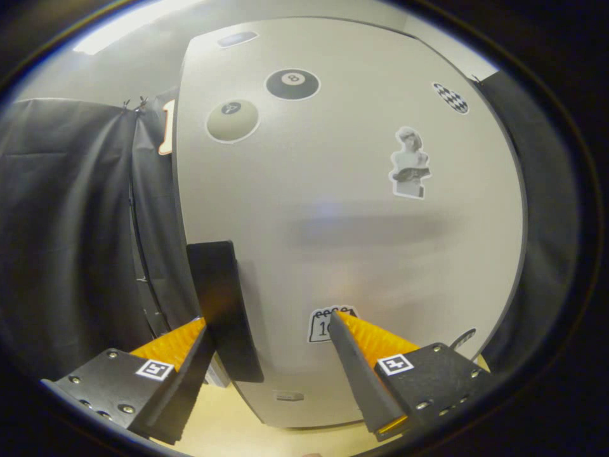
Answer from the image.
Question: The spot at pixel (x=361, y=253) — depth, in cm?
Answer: About 14.1 cm.

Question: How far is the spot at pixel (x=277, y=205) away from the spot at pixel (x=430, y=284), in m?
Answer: About 0.146 m.

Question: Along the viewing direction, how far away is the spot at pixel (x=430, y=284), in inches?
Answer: About 5.9 in.

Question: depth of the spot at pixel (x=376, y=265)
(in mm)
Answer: About 143 mm.

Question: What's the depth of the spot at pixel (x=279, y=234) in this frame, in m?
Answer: About 0.134 m.

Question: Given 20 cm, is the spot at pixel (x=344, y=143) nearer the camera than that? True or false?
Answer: True.

